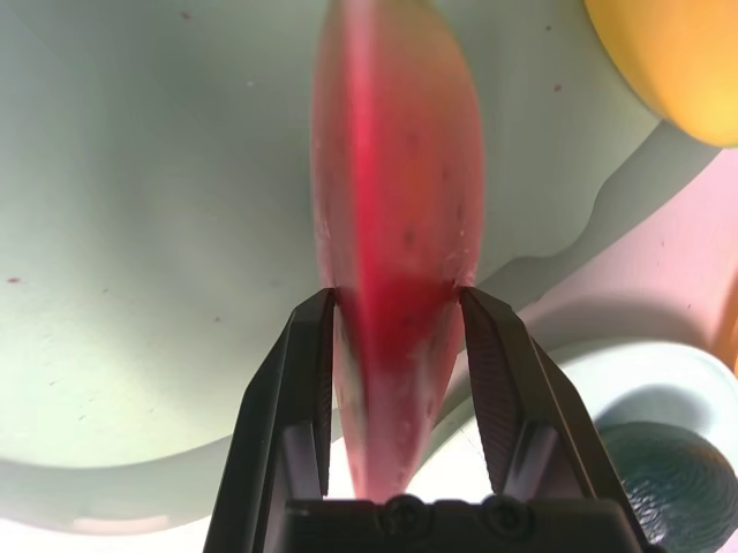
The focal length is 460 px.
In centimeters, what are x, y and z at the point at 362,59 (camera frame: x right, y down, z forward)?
(0.0, -4.8, 10.0)

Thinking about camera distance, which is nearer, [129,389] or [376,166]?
[376,166]

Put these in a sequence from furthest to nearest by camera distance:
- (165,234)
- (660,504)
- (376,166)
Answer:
1. (660,504)
2. (165,234)
3. (376,166)

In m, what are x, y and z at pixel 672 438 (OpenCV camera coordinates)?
(0.126, 0.066, 0.183)

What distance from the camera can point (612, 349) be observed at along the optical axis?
0.178 meters

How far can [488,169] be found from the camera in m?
0.149

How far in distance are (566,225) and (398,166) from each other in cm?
9.0

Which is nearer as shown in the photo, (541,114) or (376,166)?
(376,166)

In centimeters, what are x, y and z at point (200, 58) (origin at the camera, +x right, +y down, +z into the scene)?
(-4.3, -5.8, 12.0)

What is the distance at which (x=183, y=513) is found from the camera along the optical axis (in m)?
0.172

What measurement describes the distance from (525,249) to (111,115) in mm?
138

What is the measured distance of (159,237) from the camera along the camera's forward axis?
0.134 meters

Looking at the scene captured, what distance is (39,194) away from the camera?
0.122 metres

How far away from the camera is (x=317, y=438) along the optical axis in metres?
0.082

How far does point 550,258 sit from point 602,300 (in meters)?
0.035

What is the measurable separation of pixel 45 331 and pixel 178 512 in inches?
3.35

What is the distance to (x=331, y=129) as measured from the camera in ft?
0.363

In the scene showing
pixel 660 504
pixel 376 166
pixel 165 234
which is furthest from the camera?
pixel 660 504

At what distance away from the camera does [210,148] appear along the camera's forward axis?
12.8 centimetres

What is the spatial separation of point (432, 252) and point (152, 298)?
8.8 cm

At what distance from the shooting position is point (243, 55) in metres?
0.122

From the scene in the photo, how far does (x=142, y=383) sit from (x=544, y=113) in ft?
0.522

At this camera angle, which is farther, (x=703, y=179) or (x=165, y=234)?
(x=703, y=179)
